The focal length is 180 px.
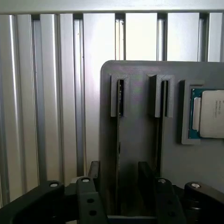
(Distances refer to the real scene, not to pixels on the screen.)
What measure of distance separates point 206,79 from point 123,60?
7.9cm

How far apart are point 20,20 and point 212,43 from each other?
0.18 meters

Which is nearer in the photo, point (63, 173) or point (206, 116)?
point (206, 116)

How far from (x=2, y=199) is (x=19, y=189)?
0.02 m

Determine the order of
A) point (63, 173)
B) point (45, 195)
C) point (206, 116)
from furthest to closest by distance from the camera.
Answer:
point (63, 173)
point (206, 116)
point (45, 195)

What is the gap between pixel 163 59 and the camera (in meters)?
0.18

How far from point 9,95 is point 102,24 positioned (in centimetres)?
11.3

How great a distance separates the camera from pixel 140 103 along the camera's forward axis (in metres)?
0.17

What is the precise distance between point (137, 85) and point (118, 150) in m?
0.06

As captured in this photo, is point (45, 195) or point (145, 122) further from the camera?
point (145, 122)

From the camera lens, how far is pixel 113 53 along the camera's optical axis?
175 mm

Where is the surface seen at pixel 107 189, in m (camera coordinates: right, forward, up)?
(-0.005, 0.179, -0.076)

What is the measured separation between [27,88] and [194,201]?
0.16 meters

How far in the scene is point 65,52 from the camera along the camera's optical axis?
174mm

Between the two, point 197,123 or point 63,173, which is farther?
point 63,173

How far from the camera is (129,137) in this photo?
6.87 inches

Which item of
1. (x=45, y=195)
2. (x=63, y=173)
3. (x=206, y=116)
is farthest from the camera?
(x=63, y=173)

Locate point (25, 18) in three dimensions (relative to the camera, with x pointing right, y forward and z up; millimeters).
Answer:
(-81, 170, 89)

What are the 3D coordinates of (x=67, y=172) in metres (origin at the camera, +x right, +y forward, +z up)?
(-0.044, 0.182, -0.061)

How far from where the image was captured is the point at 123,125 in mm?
173

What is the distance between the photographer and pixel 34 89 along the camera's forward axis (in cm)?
17.6

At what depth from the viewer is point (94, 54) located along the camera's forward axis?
0.17 m

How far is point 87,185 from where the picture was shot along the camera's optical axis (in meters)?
0.10
